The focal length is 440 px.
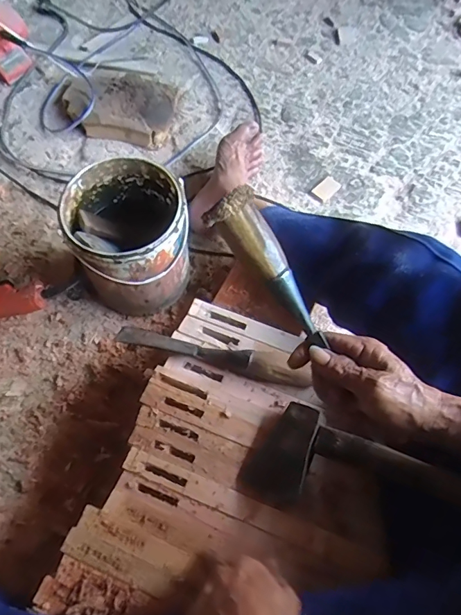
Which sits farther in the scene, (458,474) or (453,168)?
(453,168)

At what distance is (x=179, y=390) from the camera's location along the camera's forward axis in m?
0.570

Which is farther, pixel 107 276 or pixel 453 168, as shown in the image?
pixel 453 168

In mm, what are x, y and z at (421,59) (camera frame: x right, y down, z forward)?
(451, -578, 1118)

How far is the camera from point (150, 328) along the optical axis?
76.6 centimetres

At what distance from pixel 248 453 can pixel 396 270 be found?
0.953 ft

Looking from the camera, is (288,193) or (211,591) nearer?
(211,591)

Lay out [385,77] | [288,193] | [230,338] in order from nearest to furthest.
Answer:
1. [230,338]
2. [288,193]
3. [385,77]

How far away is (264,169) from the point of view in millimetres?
929

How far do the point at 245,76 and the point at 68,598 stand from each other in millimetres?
1064

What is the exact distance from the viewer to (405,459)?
0.442 m

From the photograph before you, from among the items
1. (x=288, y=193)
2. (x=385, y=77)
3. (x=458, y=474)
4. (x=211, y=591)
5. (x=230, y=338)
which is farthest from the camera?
(x=385, y=77)

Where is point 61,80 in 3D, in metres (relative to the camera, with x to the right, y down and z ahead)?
(-0.382, -0.502, 1.037)

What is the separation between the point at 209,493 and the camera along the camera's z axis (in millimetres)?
509

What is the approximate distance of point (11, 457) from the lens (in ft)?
2.129

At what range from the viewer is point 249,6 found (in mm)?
1180

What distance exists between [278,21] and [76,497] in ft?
3.808

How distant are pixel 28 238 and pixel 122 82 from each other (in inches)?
16.45

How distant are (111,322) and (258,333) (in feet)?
0.963

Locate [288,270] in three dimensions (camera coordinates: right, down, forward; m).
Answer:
(0.051, -0.031, 0.398)

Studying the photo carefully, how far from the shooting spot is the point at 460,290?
1.623 ft

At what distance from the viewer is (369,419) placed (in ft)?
1.286

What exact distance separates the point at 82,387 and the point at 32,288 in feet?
0.578
